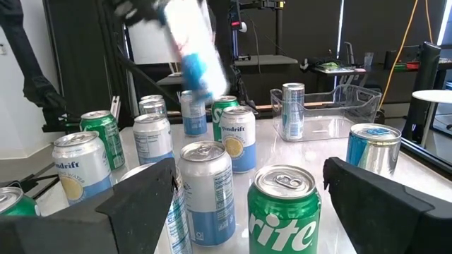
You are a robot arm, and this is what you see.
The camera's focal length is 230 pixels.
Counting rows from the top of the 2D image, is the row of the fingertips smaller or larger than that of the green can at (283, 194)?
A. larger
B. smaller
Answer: B
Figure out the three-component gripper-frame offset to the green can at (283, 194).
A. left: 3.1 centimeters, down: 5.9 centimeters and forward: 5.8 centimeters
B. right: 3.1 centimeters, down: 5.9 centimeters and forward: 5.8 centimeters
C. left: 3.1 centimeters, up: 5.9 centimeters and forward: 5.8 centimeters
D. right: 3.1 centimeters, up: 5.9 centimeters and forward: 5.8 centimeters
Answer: B
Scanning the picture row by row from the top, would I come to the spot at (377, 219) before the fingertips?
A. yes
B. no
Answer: B
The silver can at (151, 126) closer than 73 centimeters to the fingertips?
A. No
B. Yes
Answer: B
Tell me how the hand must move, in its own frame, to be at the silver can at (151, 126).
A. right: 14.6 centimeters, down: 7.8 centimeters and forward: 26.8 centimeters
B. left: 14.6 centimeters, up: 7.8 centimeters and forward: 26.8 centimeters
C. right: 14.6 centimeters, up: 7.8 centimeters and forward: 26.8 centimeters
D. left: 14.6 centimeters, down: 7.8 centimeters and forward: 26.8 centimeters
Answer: D
